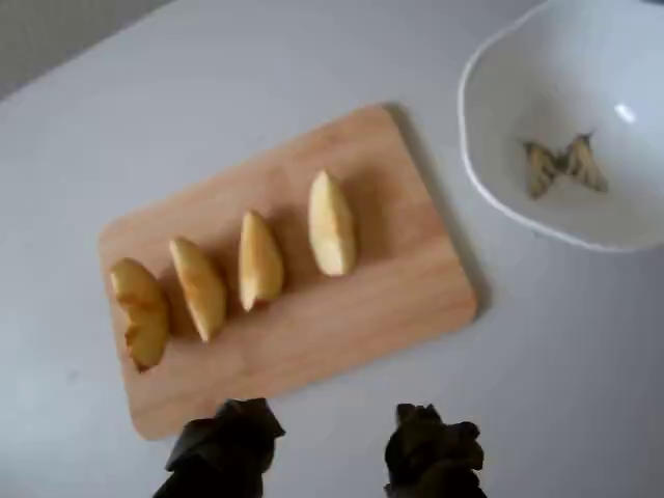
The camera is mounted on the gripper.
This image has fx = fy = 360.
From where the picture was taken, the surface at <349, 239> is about 234 millimetres away.
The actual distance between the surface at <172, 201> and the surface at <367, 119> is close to 167 millimetres.
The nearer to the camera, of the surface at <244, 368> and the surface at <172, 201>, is the surface at <244, 368>.
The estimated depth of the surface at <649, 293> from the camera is 204 millimetres.
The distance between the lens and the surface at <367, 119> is 266 millimetres.
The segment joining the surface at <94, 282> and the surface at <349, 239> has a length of 218 millimetres.
